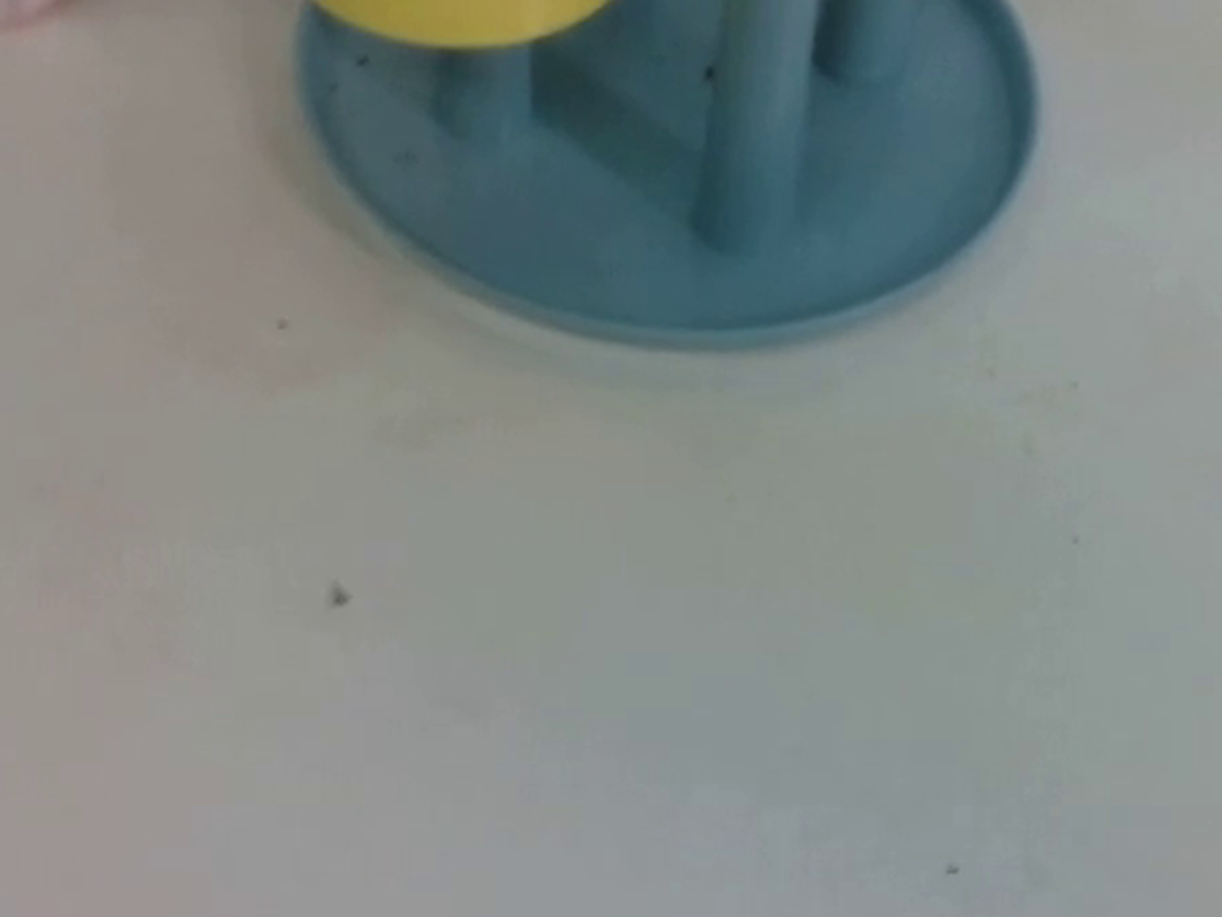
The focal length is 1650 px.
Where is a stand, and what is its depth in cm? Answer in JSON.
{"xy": [668, 224], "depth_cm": 40.1}
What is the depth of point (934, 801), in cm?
33.8
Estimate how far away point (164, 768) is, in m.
0.316
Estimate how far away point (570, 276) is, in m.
0.388
